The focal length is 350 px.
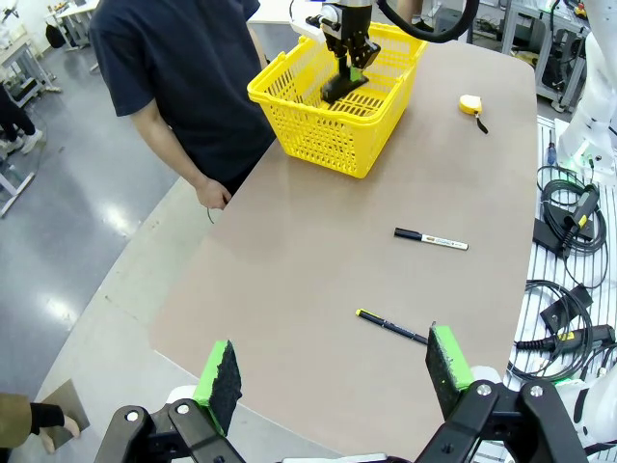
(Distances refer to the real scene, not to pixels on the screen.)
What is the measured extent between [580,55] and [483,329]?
2425mm

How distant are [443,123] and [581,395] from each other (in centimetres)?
64.6

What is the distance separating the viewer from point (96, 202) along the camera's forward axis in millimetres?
2043

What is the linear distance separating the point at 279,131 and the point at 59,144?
115.46 inches

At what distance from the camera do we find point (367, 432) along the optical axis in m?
0.453

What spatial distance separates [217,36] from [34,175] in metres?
2.707

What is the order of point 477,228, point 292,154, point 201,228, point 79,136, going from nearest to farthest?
point 477,228 → point 292,154 → point 201,228 → point 79,136

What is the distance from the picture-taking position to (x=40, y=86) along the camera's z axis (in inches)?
125.12

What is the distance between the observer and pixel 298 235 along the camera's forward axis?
64.3cm

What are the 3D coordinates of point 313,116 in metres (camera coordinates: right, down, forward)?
(0.011, -0.198, 0.561)

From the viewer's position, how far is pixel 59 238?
1922mm

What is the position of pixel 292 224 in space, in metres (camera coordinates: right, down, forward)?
(-0.028, -0.020, 0.658)

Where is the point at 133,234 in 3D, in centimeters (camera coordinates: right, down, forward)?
(-99.8, 0.0, 183.7)

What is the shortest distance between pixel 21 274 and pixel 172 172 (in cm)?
132.2

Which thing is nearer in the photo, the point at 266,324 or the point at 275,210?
the point at 266,324

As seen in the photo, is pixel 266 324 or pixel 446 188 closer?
pixel 266 324

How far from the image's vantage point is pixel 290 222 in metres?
0.660

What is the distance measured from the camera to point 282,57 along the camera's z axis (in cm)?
64.3

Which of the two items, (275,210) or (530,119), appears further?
(530,119)

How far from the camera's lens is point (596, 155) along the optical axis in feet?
2.490

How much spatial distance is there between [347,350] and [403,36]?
653 millimetres

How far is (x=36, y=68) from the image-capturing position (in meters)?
3.119

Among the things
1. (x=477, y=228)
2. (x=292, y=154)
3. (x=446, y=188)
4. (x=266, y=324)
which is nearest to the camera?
(x=266, y=324)
